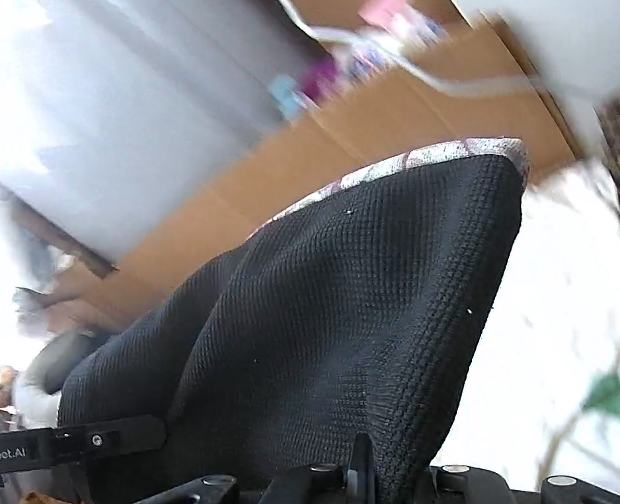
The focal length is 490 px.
Query: what's the real distance the surface at 54,380 to the surface at 560,358
I need it in cm.
Result: 91.9 cm.
Query: Depth comparison between the surface at 203,155 and the surface at 463,71: which is farther?
Result: The surface at 203,155.
Query: Now find how far the surface at 203,155 is from the surface at 429,36. I need it in cm.
Result: 37.6 cm.
Query: Estimate the camera's range to the surface at 560,358. I need it in cm.
Result: 38.0 cm.
Query: Which object lies further away from the lens, the surface at 555,46 or the surface at 54,380?
Result: The surface at 54,380.
Query: What's the distance to the surface at 429,36 from the camera position, in cm?
Result: 47.4 cm.
